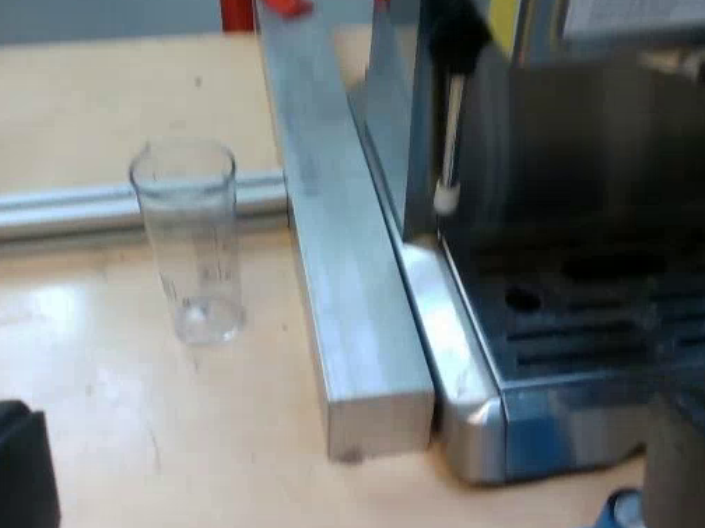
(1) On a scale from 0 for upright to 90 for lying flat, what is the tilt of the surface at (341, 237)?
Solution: Around 89 deg
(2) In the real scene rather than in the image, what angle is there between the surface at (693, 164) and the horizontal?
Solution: Around 90 deg
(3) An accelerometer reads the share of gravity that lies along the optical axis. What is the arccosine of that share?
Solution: Around 47 deg
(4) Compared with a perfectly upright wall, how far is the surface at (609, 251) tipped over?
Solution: Around 89 deg
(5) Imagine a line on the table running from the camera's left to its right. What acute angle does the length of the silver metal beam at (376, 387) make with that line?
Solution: Around 81 deg
